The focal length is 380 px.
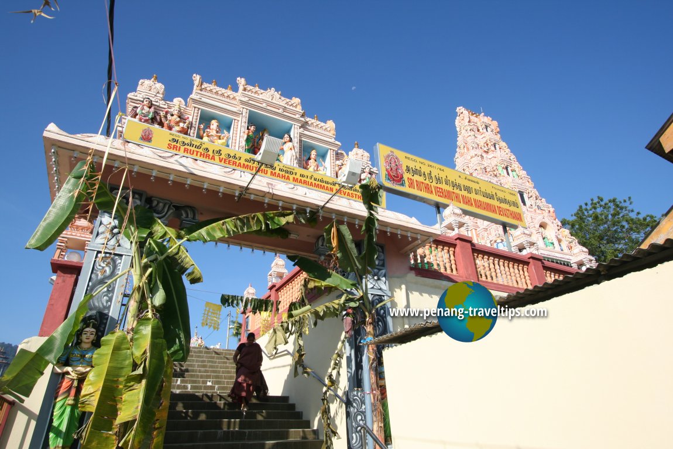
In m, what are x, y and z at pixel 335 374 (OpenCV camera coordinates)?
(-0.03, 2.62, 6.73)

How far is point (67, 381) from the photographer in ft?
14.4

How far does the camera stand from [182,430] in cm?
571

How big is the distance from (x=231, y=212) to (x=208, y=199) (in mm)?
460

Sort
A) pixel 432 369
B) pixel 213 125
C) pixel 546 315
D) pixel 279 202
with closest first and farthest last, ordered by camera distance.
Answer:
pixel 546 315 < pixel 432 369 < pixel 279 202 < pixel 213 125

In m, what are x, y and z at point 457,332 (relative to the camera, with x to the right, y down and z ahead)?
(1.16, 1.04, 3.69)

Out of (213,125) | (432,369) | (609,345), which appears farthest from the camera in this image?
(213,125)

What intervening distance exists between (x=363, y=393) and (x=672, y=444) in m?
4.04

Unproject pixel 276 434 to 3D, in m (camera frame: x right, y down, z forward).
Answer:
(-0.96, 3.36, 6.16)

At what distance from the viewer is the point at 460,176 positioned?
9.33m

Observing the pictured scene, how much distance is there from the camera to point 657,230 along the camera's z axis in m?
5.74

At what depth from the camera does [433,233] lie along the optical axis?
707 cm

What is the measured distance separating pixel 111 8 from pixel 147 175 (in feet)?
8.20

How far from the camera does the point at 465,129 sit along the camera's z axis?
30062mm

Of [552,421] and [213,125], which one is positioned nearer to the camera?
[552,421]

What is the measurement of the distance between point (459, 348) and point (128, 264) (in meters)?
4.39

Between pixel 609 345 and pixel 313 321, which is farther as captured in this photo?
pixel 313 321

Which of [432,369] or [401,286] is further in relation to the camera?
[401,286]

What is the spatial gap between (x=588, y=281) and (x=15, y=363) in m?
4.89

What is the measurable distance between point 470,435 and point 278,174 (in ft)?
15.8

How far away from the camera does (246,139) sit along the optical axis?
28.5ft

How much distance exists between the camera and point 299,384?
746cm

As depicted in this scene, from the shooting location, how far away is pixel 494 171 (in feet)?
86.6
